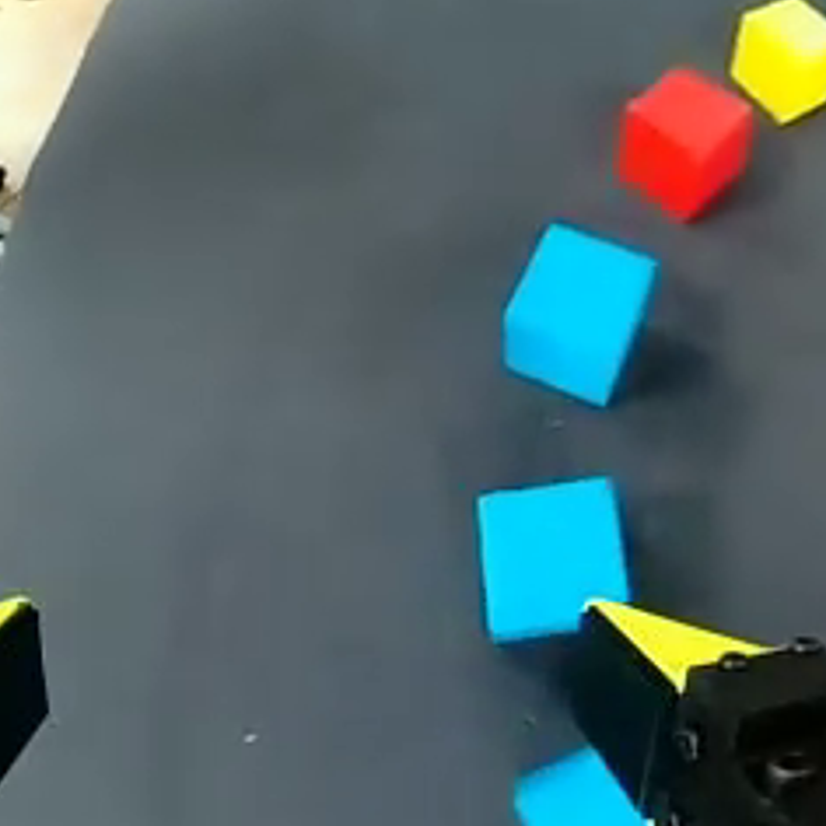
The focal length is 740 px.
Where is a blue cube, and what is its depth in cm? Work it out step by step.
Pixel: (579, 299)
Edge pixels: (547, 382), (603, 242)
Span in pixels = √((603 − 547)² + (382 − 242)²) = 151 px
Actual span ≈ 3.8 cm
Depth = focal length × actual span ÷ span in pixels = 740 × 3.8 ÷ 151 = 18.6 cm
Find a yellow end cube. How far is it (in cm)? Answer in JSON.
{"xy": [789, 54], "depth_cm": 20.0}
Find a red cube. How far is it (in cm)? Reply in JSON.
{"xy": [687, 131], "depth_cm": 19.0}
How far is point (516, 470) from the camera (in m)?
0.185
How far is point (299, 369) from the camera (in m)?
0.213
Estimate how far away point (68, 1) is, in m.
1.799
